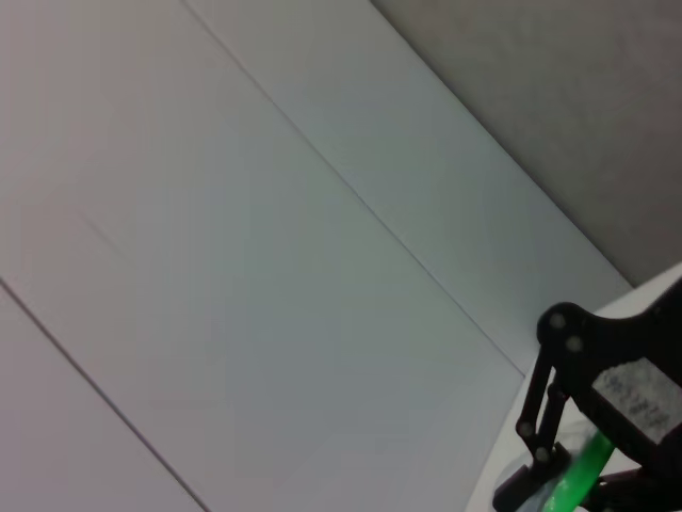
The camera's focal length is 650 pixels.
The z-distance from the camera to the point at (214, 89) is six hundred forty-eight millimetres.
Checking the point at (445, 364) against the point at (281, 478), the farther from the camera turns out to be the point at (445, 364).
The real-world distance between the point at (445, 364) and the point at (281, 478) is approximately two hundred twenty-seven millimetres.
